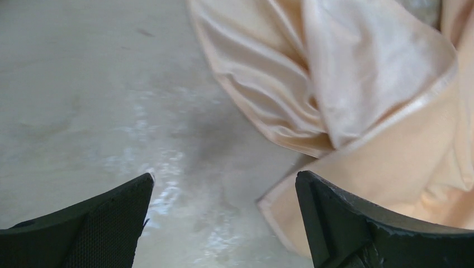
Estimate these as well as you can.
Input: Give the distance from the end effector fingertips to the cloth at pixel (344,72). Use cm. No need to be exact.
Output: 13 cm.
